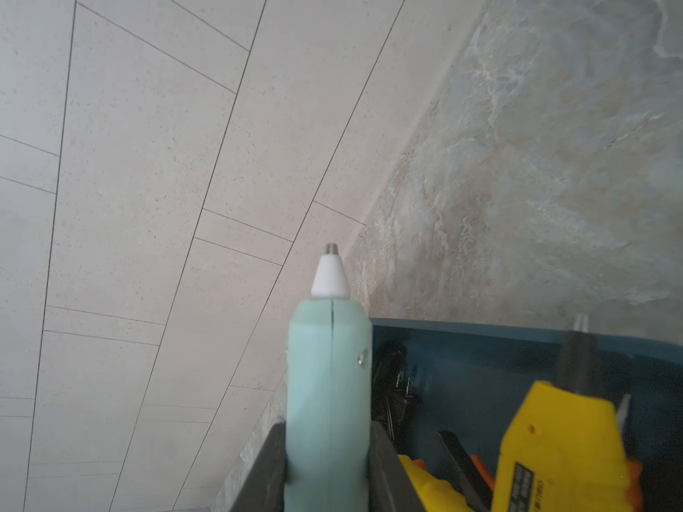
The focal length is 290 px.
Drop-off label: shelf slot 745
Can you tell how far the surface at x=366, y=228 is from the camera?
39.0 centimeters
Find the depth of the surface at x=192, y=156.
30.1 centimeters
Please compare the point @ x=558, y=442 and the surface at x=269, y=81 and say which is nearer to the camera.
the point @ x=558, y=442
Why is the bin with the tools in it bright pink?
The bin isn't pink; it's dark blue.
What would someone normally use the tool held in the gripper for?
It looks like a hot glue gun, which is used to melt and apply glue for sticking things together.
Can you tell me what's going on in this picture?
A gripper holds a pale tool with a white nozzle near a dark blue bin of yellow tools and a black plug, with a marbled surface and pale panels behind.
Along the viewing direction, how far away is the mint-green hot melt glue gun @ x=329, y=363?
7.1 centimeters
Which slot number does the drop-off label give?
The label gives shelf slot 745.
